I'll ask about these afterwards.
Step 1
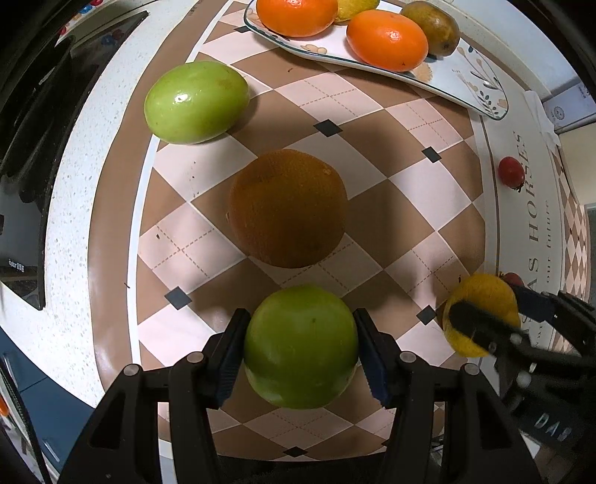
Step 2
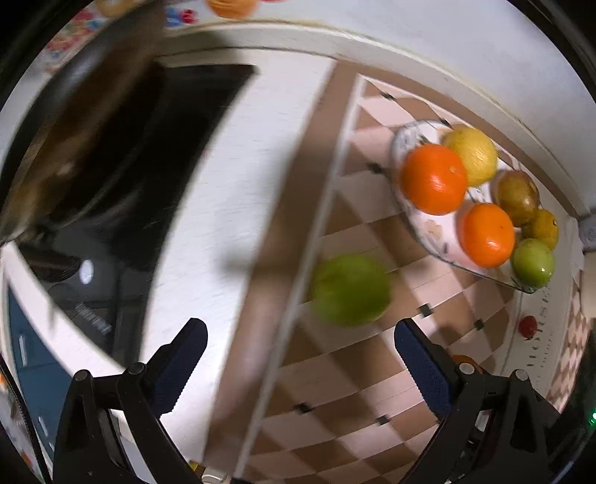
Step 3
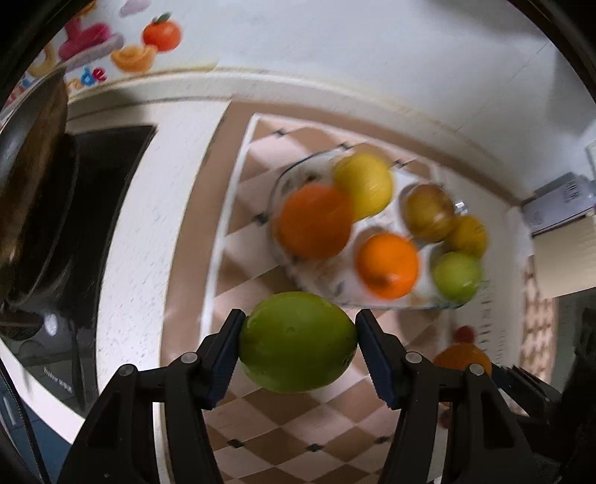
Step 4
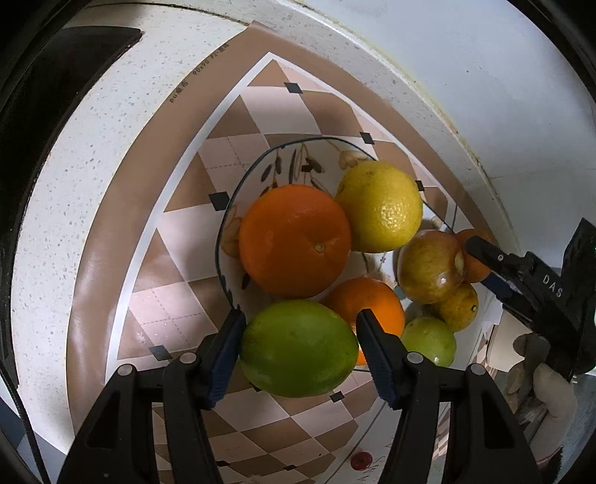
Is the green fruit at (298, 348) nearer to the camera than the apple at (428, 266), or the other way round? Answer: green fruit
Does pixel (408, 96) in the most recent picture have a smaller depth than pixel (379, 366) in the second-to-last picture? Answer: No
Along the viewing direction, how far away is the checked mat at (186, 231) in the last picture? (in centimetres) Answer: 13.6
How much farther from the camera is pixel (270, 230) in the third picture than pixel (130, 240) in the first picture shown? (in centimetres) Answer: 7.2
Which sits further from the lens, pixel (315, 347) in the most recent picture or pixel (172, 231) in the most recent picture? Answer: pixel (172, 231) in the most recent picture
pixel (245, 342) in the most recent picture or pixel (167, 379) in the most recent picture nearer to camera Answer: pixel (167, 379) in the most recent picture
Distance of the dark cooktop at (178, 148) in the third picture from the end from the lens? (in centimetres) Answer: 20.1
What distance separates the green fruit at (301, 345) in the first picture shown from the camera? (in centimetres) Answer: 7.9
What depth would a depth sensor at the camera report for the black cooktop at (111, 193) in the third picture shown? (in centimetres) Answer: 19.4
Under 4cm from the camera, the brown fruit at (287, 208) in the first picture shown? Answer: No
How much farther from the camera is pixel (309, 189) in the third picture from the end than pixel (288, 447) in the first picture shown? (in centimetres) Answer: 7.0
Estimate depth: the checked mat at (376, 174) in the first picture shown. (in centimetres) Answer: 13.8
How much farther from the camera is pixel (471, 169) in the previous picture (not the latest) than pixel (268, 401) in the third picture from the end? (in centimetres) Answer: 13.8
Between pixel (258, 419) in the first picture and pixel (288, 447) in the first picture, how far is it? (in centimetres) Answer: 3.9
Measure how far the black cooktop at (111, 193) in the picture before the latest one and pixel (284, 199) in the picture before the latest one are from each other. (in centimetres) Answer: 20.8
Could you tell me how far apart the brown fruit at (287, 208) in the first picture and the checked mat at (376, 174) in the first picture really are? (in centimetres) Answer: 8.3
